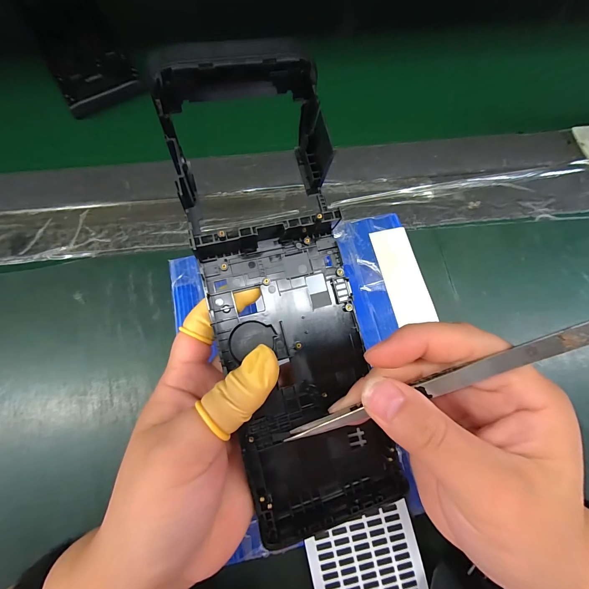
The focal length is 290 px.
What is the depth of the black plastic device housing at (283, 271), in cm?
14.4
